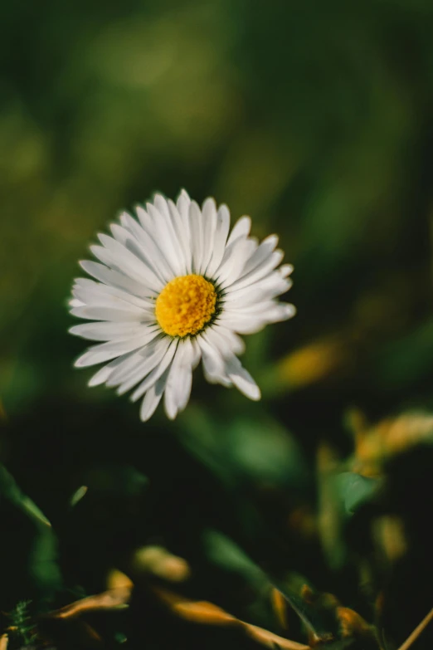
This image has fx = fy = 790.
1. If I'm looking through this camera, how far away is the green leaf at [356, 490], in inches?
That's 2.7 in.
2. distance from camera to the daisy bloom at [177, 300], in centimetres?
The camera is 7.9 cm from the daisy bloom at [177, 300].
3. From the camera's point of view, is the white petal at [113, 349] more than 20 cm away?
Nope
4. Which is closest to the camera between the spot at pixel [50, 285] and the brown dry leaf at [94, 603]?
Going with the brown dry leaf at [94, 603].
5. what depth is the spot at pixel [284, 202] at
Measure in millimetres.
Approximately 98 mm.
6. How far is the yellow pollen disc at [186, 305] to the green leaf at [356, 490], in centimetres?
Estimated: 2.4 cm.
